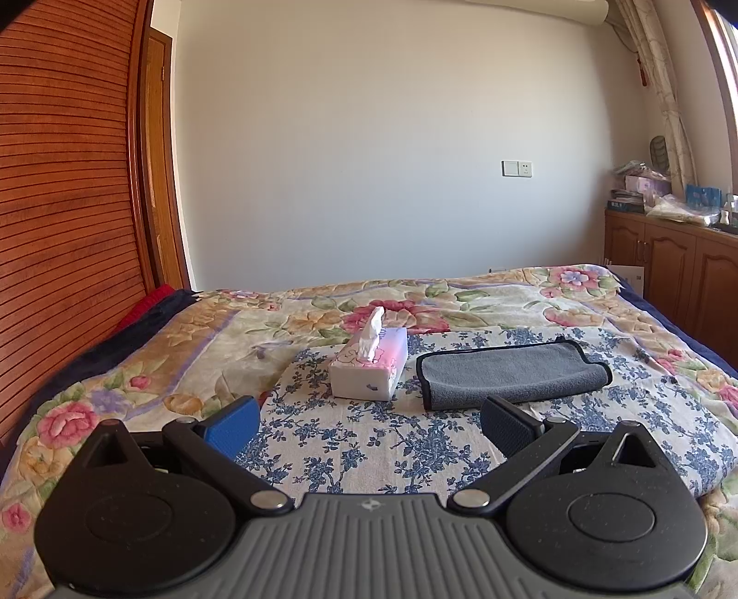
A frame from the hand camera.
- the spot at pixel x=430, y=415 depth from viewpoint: 43.7 centimeters
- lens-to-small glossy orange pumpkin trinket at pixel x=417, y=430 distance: No small glossy orange pumpkin trinket visible
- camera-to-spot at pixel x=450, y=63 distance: 140.6 centimeters
